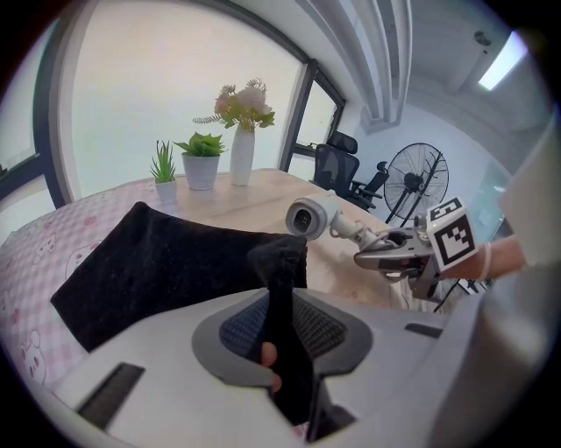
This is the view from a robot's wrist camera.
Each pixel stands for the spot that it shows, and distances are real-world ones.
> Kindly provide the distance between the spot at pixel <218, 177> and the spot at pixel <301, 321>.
About 51.7 centimeters.
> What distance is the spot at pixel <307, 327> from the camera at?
8.1 centimeters or so.
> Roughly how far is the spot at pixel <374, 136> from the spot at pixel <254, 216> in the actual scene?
Approximately 300.2 centimeters.
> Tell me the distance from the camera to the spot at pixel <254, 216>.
The spot at pixel <254, 216> sits about 30.5 centimeters away.
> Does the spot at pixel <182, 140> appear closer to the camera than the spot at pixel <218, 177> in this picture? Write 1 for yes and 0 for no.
0
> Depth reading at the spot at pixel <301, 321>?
9.0 centimeters, roughly.
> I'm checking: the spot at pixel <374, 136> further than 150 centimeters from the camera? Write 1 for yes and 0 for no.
1
